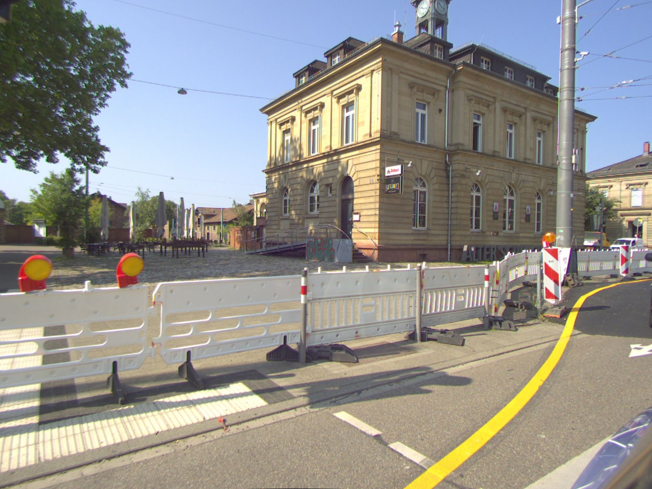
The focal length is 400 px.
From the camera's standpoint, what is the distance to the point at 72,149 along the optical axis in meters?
22.1

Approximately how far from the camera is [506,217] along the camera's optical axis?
24818 mm

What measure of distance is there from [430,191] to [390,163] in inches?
133

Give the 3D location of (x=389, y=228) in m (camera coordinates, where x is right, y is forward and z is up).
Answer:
(3.12, 20.16, 0.75)

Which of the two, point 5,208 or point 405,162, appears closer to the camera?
point 405,162

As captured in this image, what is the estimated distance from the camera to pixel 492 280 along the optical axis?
761cm

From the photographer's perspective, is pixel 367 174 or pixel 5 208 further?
pixel 5 208

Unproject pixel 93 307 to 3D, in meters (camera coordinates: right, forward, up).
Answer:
(-4.85, 8.14, -1.27)

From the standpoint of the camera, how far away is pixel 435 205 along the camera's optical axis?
22057 mm

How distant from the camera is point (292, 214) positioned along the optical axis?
26.4 m

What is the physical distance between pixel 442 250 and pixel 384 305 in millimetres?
14511

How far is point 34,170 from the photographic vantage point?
81.5ft

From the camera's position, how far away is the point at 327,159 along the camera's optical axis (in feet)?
76.4

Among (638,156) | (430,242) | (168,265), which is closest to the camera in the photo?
(168,265)

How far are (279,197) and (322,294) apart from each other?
23234mm

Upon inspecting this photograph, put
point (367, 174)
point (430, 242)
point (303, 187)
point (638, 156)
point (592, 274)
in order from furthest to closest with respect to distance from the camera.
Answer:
point (638, 156), point (303, 187), point (430, 242), point (367, 174), point (592, 274)

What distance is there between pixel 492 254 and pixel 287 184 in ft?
43.0

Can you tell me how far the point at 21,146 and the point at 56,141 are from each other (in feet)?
12.6

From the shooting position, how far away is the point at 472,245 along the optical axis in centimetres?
2288

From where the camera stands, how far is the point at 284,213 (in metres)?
28.0

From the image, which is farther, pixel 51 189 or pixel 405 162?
pixel 51 189

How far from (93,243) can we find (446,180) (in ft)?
75.1

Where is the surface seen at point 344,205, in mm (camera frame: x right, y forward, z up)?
(983, 22587, 2052)
